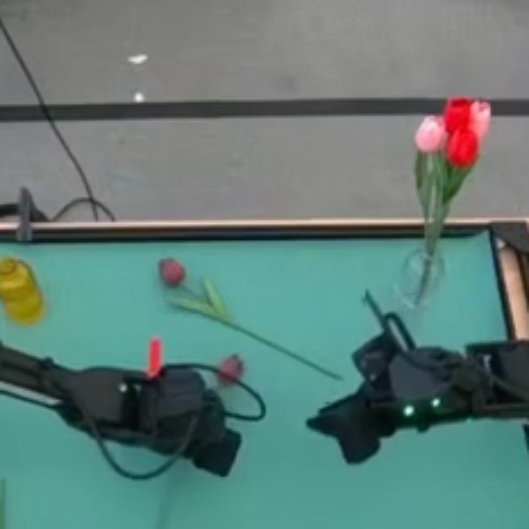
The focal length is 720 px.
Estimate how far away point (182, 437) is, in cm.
83.3
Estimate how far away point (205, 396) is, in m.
0.83
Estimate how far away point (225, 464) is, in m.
0.92
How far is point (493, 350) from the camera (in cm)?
77.6
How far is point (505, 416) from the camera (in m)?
0.74
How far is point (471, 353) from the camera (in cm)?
75.9
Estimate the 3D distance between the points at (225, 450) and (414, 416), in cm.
24.1
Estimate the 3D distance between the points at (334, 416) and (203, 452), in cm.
21.1
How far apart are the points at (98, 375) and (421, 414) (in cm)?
35.8
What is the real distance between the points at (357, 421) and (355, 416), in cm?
0.5
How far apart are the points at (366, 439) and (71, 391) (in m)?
0.32
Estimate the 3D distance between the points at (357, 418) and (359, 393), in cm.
12.0
